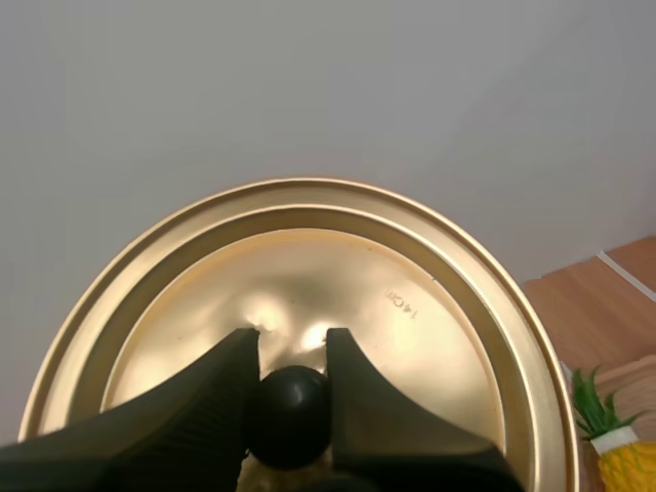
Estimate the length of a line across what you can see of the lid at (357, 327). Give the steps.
Actual size ≈ 15.2 cm
Endpoints: (81, 299), (550, 347)
Apparent size = √((550 − 81)² + (347 − 299)²) = 471 px
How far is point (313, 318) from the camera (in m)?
0.140
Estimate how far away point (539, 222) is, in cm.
46.9
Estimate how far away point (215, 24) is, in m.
0.242
